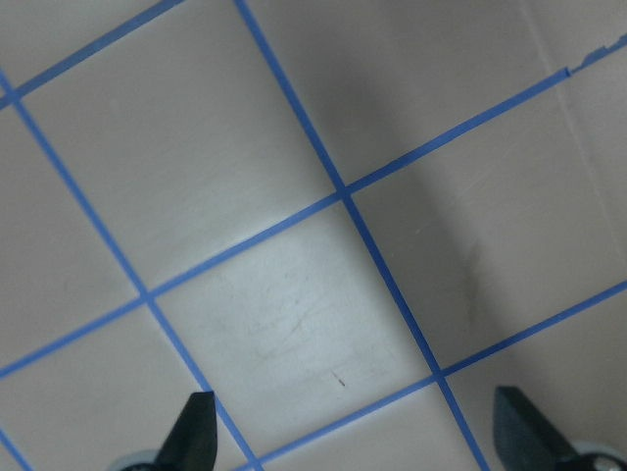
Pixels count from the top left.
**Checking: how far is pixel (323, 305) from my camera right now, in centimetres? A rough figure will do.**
50

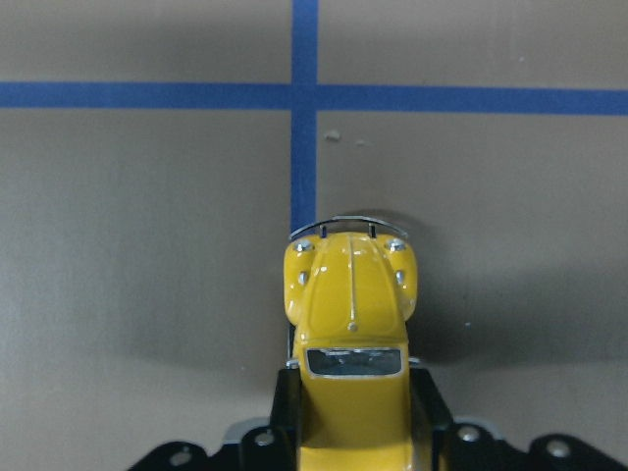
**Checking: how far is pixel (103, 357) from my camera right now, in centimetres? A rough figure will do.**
18

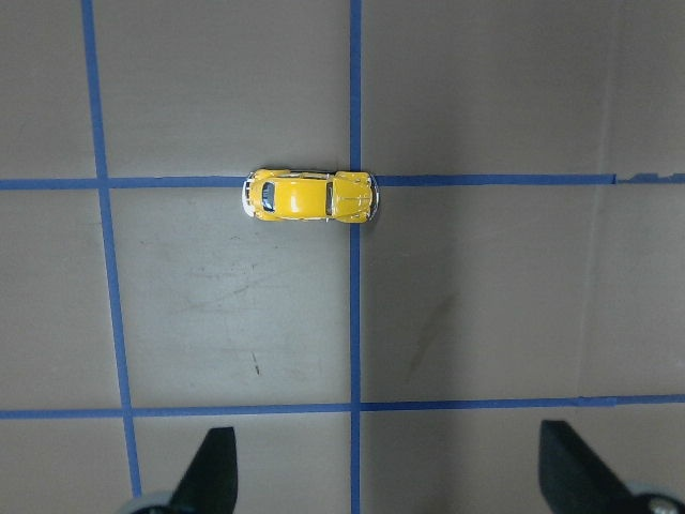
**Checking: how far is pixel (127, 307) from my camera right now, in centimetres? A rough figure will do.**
50

